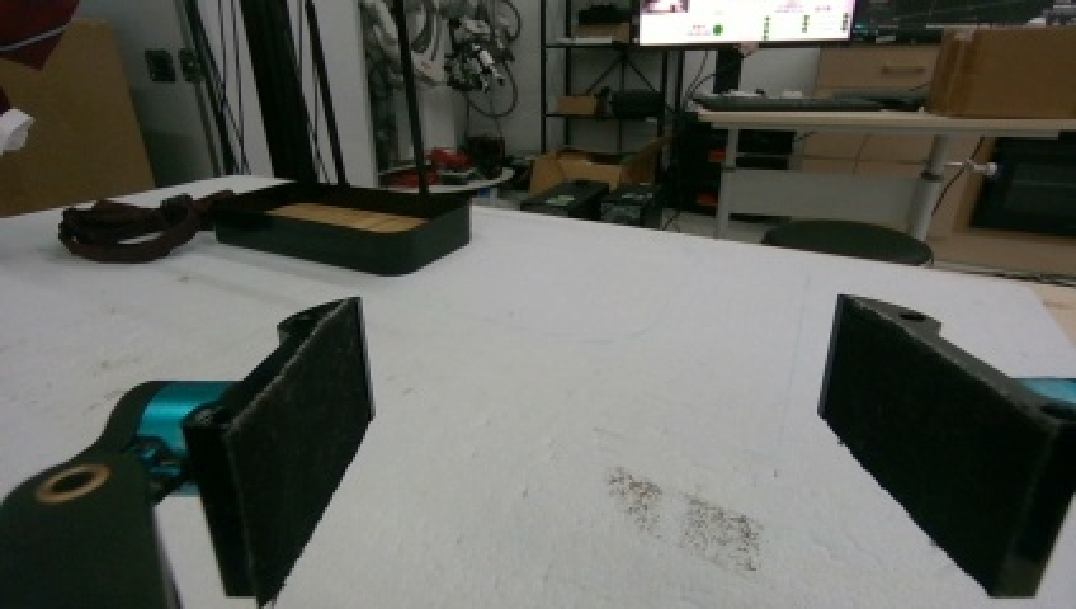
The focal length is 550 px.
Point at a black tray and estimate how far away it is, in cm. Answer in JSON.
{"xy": [374, 252], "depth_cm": 36.4}
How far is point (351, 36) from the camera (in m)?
2.378
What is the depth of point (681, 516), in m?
0.176
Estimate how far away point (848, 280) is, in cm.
35.8
